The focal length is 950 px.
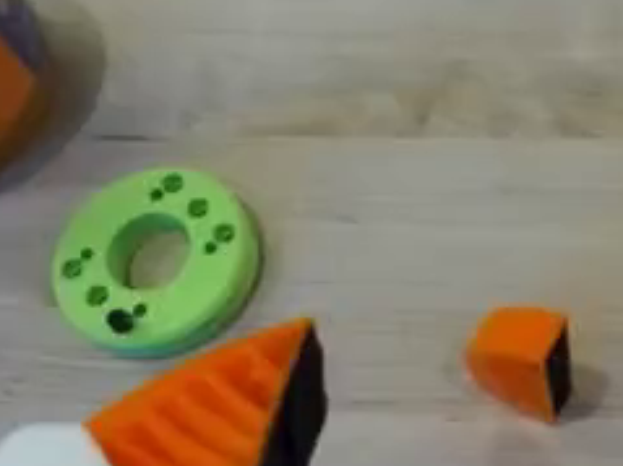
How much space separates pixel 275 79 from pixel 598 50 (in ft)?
0.54

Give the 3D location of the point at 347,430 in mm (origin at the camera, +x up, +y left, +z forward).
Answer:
(-85, -16, 415)

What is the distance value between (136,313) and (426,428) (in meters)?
0.14

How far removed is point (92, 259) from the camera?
0.46 meters

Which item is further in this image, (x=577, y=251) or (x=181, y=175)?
(x=181, y=175)

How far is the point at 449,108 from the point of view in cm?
47.0

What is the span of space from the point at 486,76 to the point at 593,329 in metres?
0.14

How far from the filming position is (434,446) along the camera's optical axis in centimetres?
40.2

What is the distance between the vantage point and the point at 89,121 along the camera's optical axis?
52.0 cm

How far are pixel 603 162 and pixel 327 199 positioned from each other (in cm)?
13.3

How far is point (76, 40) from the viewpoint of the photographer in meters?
0.55

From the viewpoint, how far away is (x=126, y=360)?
45.8cm

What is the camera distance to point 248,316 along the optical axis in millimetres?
450

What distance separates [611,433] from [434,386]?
3.12 inches

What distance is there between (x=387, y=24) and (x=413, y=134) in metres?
0.07

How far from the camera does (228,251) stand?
17.51 inches

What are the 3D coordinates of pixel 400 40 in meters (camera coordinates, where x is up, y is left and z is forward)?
(0.099, -0.046, 0.494)

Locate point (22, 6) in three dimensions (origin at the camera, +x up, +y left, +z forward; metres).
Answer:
(0.106, 0.131, 0.491)

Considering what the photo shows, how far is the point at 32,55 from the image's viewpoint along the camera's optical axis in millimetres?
499
